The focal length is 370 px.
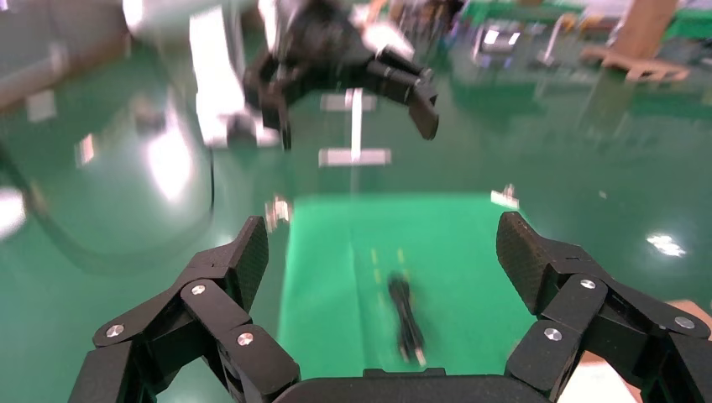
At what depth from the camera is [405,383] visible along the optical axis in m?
0.069

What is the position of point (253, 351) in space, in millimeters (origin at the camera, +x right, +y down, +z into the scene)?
(-23, 31, 78)

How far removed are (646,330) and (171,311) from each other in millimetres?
121

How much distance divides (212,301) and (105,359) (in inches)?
0.98

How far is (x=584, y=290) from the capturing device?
0.313ft

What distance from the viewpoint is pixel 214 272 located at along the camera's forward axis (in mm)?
108

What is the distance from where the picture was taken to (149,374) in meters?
0.089

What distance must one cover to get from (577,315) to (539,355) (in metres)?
0.020

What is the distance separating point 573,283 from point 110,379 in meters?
0.112

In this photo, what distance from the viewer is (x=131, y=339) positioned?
3.30 inches

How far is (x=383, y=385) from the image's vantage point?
0.069 m

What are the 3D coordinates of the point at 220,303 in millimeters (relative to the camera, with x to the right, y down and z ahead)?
(-35, 25, 94)

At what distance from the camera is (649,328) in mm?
88

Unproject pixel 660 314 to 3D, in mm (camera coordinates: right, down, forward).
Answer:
(75, 27, 90)

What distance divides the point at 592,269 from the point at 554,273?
0.011 meters

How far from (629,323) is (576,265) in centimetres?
2.1

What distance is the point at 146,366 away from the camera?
0.088m

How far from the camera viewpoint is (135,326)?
0.088 m
